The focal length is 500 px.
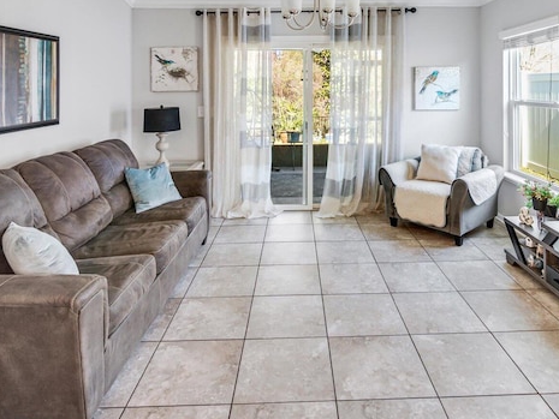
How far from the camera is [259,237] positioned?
17.0 feet

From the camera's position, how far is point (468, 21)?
587cm

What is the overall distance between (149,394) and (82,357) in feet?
1.76

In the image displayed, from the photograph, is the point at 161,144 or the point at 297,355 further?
the point at 161,144

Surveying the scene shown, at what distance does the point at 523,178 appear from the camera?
500cm

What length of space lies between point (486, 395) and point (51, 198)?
265 cm

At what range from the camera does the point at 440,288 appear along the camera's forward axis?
142 inches

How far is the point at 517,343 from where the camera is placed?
274 cm

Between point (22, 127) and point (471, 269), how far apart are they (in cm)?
345

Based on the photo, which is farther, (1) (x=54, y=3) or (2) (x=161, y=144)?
(2) (x=161, y=144)

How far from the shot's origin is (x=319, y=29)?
590cm

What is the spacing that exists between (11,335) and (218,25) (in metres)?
4.64

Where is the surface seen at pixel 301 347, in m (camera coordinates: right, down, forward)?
(0.12, 0.77, 2.79)

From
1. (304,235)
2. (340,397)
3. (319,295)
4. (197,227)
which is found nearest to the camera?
(340,397)

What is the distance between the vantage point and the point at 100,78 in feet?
16.3

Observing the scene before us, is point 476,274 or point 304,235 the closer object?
point 476,274

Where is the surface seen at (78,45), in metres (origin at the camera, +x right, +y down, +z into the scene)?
(-1.70, -1.40, 4.39)

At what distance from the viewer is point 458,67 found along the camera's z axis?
5918 millimetres

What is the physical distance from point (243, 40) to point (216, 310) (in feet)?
11.8

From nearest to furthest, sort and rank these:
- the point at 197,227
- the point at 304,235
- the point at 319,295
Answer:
the point at 319,295 < the point at 197,227 < the point at 304,235

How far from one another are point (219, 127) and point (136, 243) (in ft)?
9.63

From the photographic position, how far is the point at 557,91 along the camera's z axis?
441cm

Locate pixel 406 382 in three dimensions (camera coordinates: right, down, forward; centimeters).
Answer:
(62, 84, 241)
